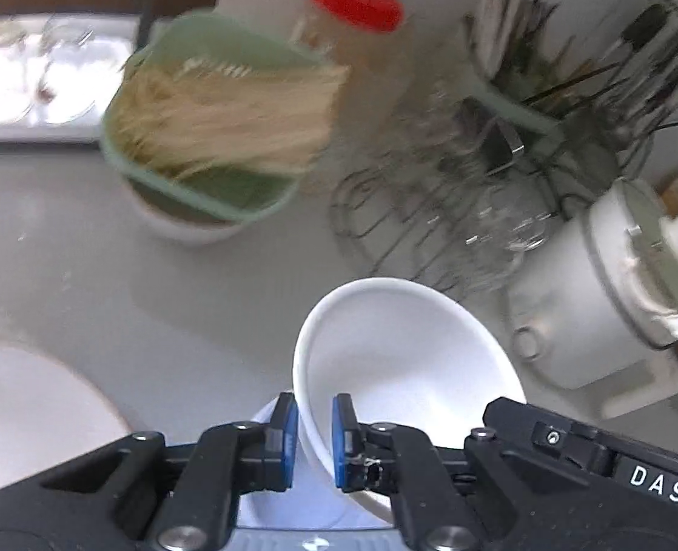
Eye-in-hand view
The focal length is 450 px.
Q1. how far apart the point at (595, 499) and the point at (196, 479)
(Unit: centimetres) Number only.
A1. 7.3

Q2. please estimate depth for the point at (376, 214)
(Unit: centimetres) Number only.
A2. 46.2

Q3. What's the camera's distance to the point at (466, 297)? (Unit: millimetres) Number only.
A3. 465

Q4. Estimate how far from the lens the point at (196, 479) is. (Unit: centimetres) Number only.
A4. 7.5

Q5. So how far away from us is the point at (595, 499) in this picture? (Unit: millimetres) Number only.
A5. 63

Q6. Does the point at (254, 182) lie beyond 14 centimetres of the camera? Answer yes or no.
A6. yes

